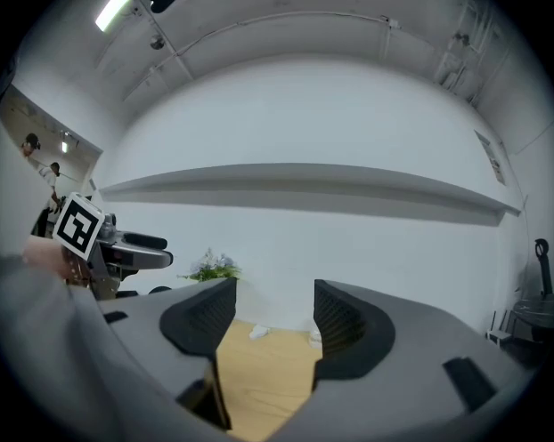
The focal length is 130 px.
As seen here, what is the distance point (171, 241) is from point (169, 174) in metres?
0.440

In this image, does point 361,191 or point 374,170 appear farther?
point 361,191

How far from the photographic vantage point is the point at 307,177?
63.8 cm

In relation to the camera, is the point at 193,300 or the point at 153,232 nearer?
the point at 193,300

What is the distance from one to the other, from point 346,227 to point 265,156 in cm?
49.6

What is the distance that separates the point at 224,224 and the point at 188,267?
34.9 centimetres

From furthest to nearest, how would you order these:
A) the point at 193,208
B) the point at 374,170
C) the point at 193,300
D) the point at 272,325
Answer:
the point at 193,208, the point at 272,325, the point at 374,170, the point at 193,300

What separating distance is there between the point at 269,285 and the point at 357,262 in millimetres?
421

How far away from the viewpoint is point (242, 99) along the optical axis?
722 mm

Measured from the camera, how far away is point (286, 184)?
0.697 metres

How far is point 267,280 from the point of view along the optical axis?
1.980 feet

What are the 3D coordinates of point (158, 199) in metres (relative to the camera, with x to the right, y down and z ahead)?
(-0.954, -0.167, 0.869)

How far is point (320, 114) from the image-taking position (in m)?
0.574

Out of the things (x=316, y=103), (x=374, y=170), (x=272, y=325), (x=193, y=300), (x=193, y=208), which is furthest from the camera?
(x=193, y=208)

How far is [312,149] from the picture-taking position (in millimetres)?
529

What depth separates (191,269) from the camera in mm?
467

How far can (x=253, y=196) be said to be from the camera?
2.346ft

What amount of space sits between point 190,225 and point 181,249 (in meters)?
0.162

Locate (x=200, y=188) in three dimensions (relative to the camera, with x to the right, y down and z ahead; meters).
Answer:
(-0.502, -0.216, 0.800)

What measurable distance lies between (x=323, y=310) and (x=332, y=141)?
25.40 inches

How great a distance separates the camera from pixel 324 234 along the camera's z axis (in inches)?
23.91

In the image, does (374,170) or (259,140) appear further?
(259,140)

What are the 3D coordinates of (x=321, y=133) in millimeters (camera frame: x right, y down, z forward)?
(211, -406, 542)
